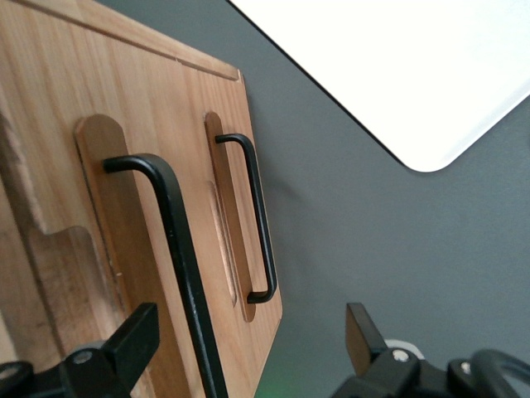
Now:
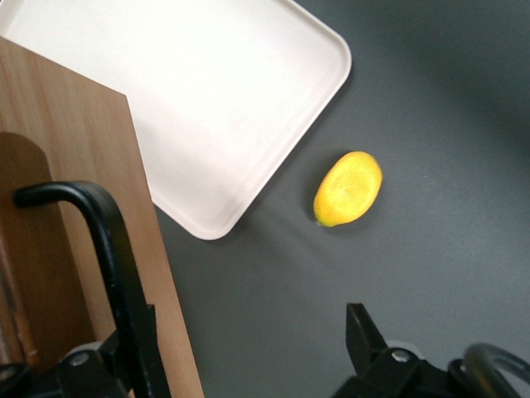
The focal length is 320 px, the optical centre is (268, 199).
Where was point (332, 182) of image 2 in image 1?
out of view
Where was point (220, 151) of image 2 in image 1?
[451, 80]
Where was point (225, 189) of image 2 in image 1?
[447, 121]
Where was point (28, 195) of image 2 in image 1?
moved
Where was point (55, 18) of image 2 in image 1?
out of view
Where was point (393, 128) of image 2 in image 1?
out of view
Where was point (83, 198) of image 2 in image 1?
moved
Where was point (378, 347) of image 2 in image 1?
on the gripper
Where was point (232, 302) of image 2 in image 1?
[428, 235]
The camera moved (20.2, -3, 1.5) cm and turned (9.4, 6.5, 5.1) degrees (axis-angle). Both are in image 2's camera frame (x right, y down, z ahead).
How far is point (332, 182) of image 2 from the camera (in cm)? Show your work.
In image 1: out of view, so can't triangulate
Estimated depth: about 31.9 cm
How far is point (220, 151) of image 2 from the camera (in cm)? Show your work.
In image 1: (451, 80)
Lens distortion: small
Corrected for the turn = (451, 80) rotated by (-9.4, -6.5, -5.1) degrees = (391, 129)
Parallax in x = 391 - 220 = 171 px
Pixels from centre = 391 - 268 = 123 px
Depth = (focal length * move right - pixels from centre * move ahead) / parallax = (320 * 20.2 - 123 * 1.5) / 171 = (6464 - 184.5) / 171 = 6279.5 / 171 = 36.7 cm
